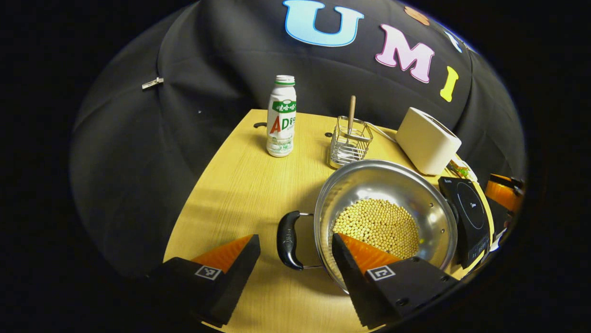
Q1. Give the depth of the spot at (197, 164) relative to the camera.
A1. The camera sees the spot at (197, 164) at a depth of 59.2 cm.

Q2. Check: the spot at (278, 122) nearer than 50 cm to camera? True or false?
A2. True.

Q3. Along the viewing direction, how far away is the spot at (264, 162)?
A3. In this image, the depth of the spot at (264, 162) is roughly 33.5 cm.

